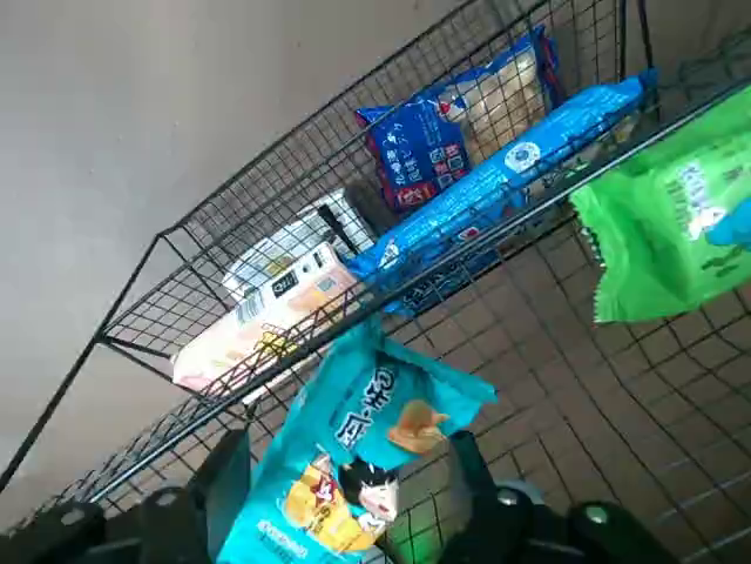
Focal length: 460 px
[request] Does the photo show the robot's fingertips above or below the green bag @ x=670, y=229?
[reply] below
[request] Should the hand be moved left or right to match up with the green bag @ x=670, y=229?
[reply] right
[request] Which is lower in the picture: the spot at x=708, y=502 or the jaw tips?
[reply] the spot at x=708, y=502
